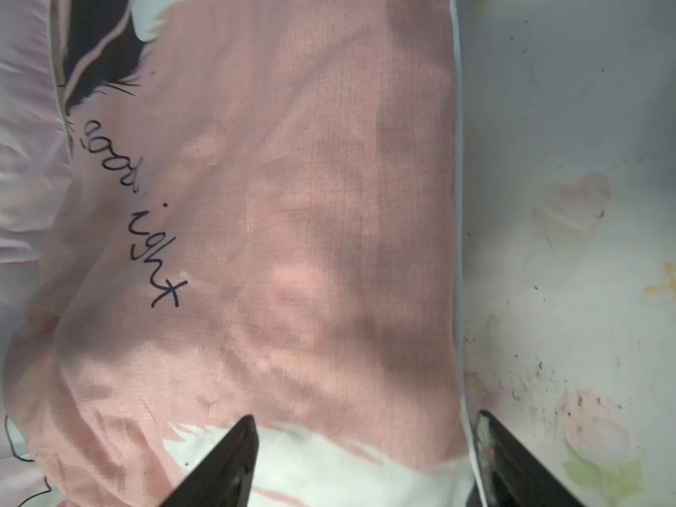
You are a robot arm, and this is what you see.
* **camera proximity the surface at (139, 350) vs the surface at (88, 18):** the surface at (139, 350)
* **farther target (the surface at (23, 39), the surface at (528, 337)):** the surface at (23, 39)
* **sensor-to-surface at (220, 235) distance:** 17.7 centimeters
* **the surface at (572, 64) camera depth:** 17.5 centimeters
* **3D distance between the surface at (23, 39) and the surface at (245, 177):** 33.0 centimeters
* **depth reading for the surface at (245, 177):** 17.2 centimeters
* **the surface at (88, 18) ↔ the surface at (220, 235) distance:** 26.4 centimeters
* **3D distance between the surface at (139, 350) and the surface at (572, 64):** 32.2 centimeters
